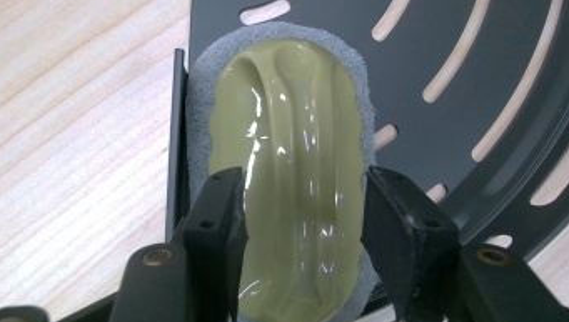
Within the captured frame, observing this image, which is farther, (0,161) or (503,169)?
(503,169)

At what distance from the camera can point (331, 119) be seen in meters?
0.130

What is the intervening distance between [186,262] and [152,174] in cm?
11.0

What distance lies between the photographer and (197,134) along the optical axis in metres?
0.147

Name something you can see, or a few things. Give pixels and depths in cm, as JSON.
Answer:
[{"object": "dark grey slotted tray", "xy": [499, 74], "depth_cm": 19.3}, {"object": "sponge", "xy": [284, 174], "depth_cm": 12.7}]

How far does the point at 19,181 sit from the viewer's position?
0.513 feet

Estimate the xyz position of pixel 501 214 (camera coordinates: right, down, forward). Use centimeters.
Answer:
(10.9, 2.7, 18.5)

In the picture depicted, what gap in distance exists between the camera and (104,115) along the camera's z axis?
6.39 inches

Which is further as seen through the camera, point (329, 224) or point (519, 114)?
point (519, 114)

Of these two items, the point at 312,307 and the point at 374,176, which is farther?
the point at 312,307

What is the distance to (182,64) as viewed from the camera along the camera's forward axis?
134mm

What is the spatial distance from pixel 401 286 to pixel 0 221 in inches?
6.69

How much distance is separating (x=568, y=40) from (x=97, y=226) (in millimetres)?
253

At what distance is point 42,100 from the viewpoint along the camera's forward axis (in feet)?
0.519

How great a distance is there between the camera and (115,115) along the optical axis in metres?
0.163

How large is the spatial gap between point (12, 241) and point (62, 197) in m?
0.029

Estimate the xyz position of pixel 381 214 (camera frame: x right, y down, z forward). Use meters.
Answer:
(0.024, 0.013, 0.091)

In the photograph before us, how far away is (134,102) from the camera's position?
165 mm
